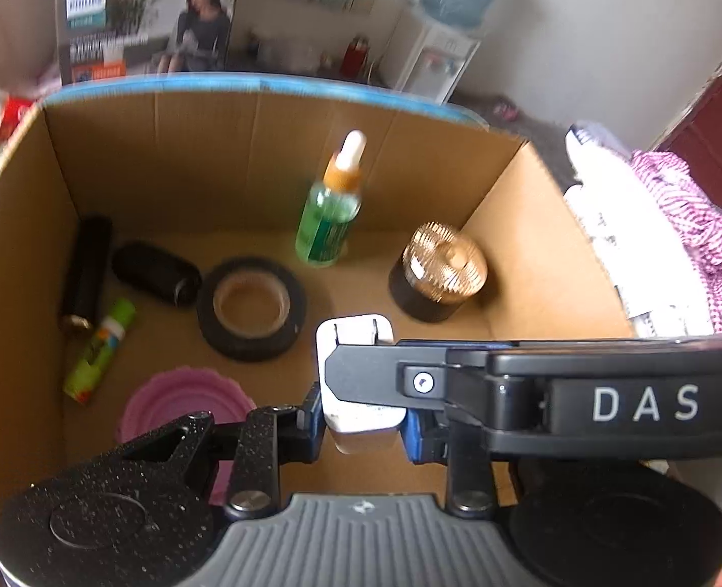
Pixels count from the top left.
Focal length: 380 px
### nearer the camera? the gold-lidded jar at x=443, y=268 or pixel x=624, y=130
The gold-lidded jar at x=443, y=268.

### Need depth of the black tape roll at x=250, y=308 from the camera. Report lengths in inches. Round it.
9 inches.

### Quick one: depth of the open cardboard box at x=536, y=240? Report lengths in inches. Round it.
10 inches.

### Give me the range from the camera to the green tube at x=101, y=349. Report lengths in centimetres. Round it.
17 centimetres.

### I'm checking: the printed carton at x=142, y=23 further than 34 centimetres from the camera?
Yes.

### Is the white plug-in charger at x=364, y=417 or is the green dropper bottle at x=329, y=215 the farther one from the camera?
The green dropper bottle.

